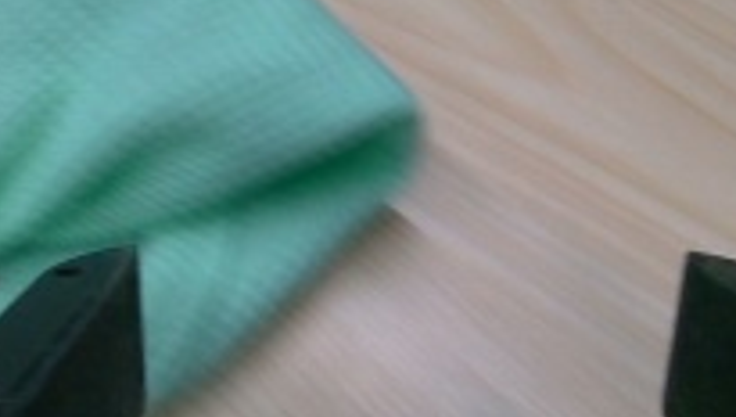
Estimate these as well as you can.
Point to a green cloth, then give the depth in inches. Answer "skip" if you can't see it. (55,77), 4.9 inches
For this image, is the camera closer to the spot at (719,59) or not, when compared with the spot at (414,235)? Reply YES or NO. NO
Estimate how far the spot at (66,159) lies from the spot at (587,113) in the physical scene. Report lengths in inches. 4.0 inches
